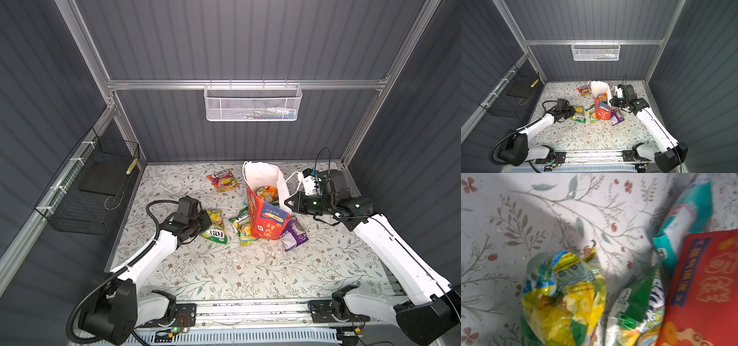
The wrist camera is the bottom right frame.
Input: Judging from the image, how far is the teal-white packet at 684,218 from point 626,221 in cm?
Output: 9 cm.
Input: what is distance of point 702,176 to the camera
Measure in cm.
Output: 30 cm.
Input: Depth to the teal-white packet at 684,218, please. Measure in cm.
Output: 28 cm.
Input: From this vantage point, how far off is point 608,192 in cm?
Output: 23 cm.
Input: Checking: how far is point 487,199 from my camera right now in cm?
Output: 13 cm.
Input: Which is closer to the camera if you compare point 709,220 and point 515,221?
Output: Point 515,221.
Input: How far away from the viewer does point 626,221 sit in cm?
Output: 25 cm.
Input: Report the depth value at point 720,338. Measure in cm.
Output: 20 cm.
